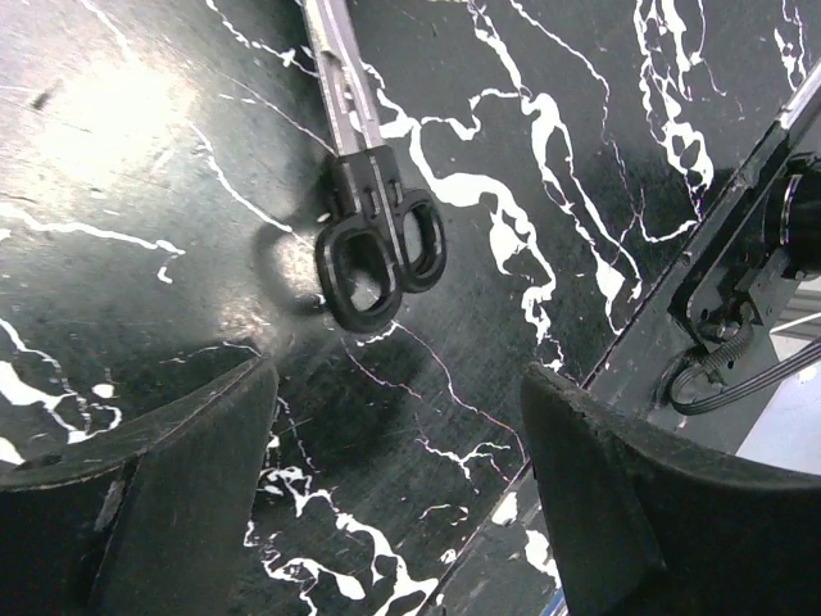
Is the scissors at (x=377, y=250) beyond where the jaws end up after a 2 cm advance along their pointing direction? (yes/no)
Yes
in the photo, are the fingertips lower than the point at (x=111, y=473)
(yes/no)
No.
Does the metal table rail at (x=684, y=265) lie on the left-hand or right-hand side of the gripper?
Looks like right.
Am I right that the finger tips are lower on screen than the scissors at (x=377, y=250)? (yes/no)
Yes.
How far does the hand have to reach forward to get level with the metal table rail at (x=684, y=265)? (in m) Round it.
Estimated 0.10 m.
